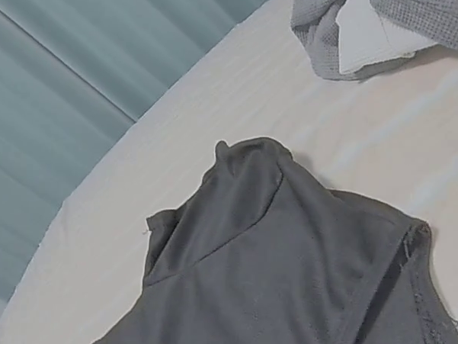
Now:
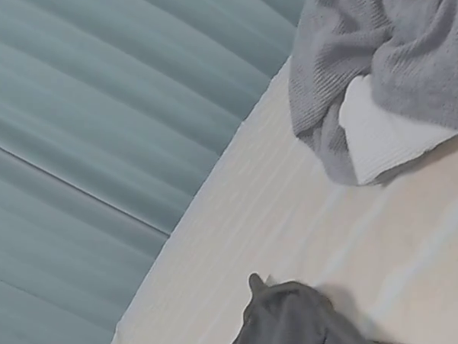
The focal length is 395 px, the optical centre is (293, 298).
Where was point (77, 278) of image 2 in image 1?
[32, 148]
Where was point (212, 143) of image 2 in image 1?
[202, 39]
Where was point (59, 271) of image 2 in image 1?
[15, 137]
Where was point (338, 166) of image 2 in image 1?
[324, 60]
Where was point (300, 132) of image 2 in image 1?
[298, 26]
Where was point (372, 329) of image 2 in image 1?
[323, 181]
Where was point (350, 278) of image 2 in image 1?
[311, 148]
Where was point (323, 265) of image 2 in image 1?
[289, 136]
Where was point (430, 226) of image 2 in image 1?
[391, 113]
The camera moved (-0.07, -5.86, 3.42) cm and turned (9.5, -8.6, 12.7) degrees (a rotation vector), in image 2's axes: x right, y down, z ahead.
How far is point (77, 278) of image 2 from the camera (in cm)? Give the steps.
In image 1: (32, 148)
Lens distortion: too large to triangulate
Depth by eye ~ 174.4 cm
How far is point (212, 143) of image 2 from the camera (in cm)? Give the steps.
In image 1: (202, 39)
Lens distortion: too large to triangulate
Depth by eye ~ 146.1 cm
